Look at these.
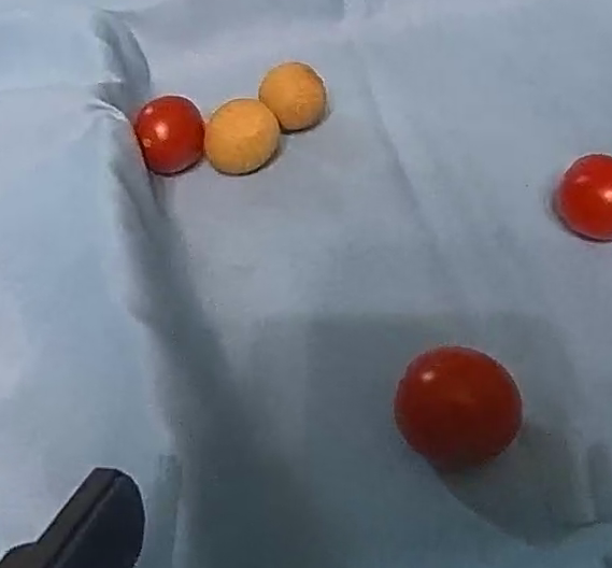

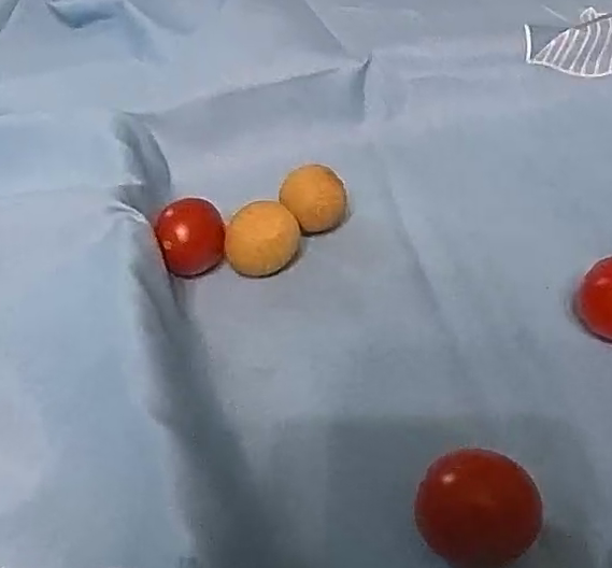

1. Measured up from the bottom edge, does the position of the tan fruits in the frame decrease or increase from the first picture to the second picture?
decrease
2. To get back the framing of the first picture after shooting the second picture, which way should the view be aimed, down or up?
down
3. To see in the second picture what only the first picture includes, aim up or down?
down
